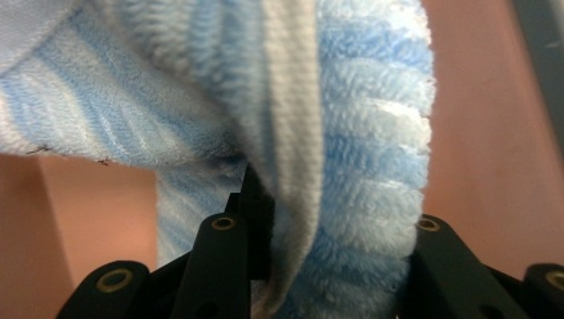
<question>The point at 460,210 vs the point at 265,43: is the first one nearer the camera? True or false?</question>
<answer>False</answer>
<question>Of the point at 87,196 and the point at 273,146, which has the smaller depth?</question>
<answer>The point at 273,146</answer>
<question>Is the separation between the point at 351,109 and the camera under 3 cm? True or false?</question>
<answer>False</answer>
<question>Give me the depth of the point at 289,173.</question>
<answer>7 cm</answer>
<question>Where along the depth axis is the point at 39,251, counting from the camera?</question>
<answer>12 cm</answer>
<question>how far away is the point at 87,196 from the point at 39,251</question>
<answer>3 cm</answer>
